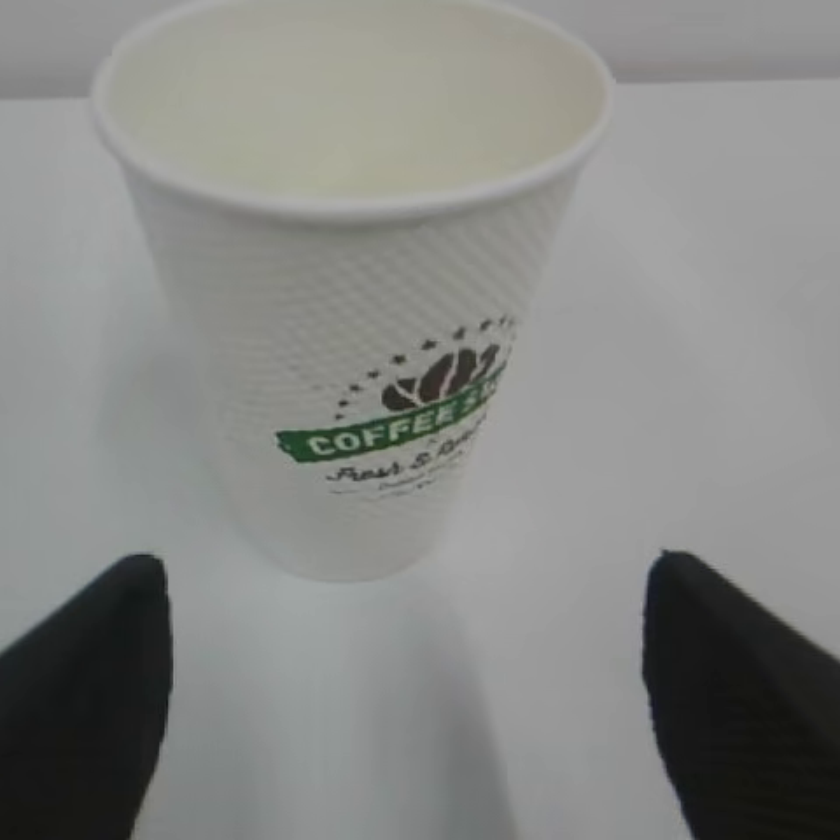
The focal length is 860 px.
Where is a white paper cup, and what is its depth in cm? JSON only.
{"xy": [350, 174], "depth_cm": 20.8}
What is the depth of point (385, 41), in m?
0.19
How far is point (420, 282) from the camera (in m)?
0.14
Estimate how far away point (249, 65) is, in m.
0.18
